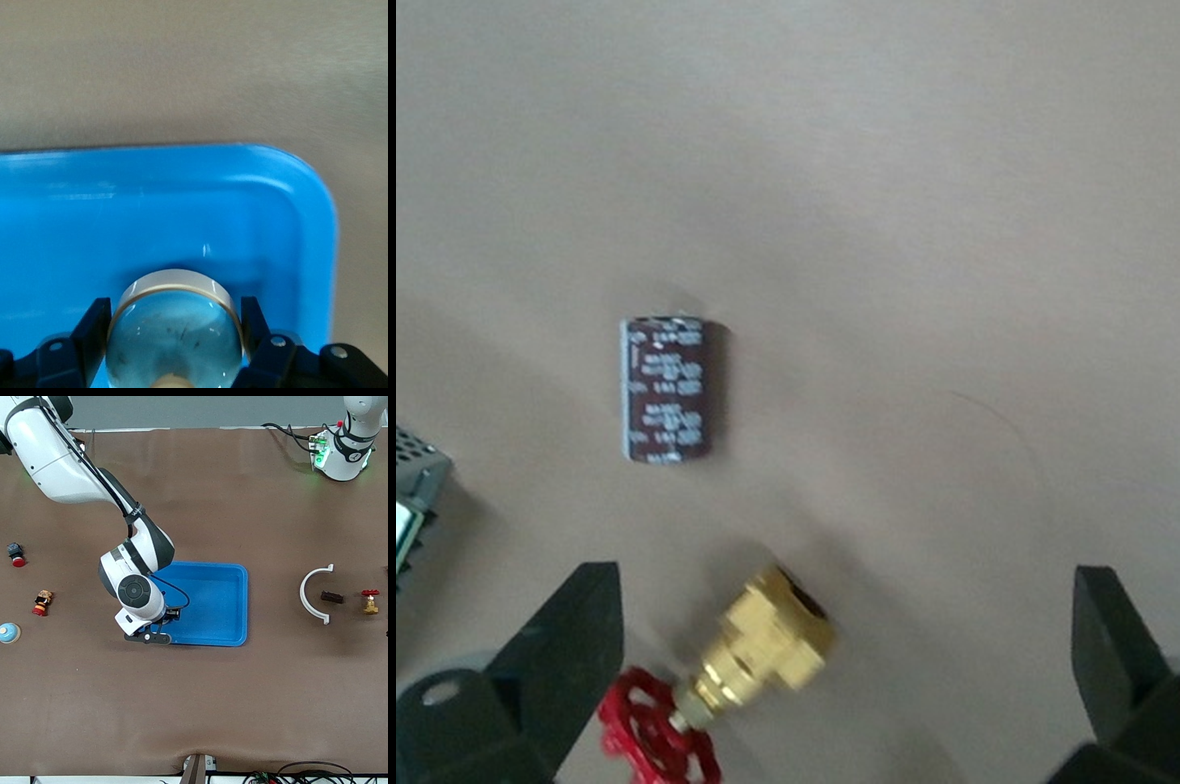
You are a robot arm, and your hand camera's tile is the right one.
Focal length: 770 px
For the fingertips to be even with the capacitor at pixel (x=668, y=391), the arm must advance 8.8 cm.
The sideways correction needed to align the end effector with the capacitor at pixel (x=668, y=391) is 6.4 cm to the left.
